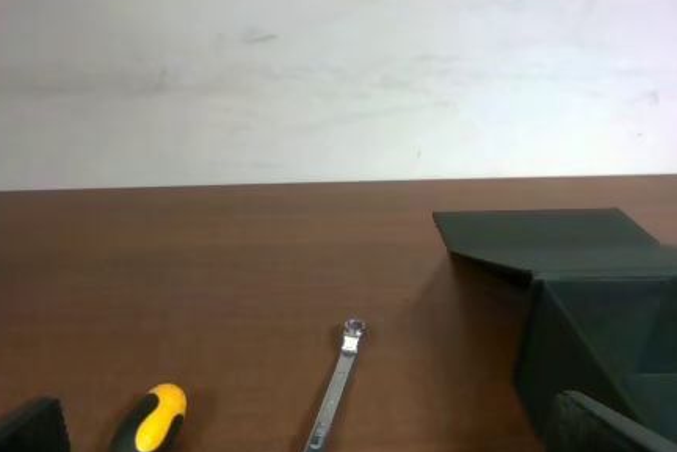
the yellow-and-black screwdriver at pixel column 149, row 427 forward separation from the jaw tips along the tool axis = 13 cm
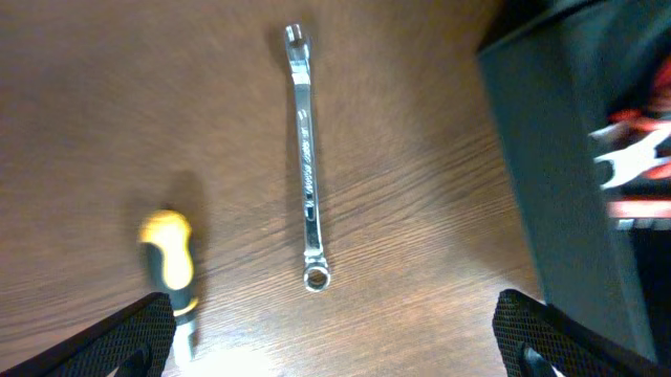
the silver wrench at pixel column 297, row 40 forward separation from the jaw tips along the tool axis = 15 cm
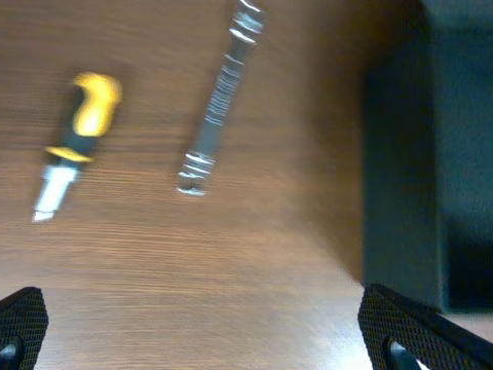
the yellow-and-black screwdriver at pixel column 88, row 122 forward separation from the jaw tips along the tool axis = 17 cm
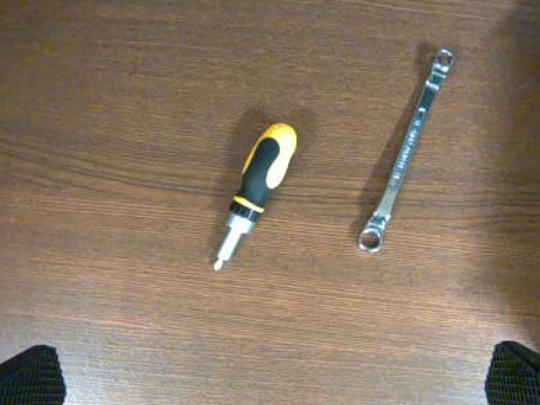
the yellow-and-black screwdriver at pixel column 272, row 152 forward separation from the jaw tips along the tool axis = 24 cm
